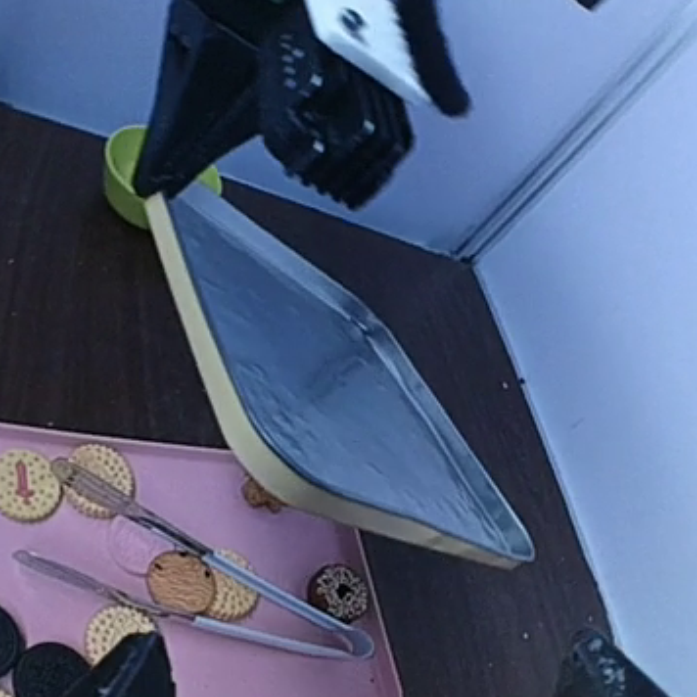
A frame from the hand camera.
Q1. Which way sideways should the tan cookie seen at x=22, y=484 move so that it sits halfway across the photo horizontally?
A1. right

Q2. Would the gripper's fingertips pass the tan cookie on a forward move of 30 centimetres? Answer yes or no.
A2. Yes.

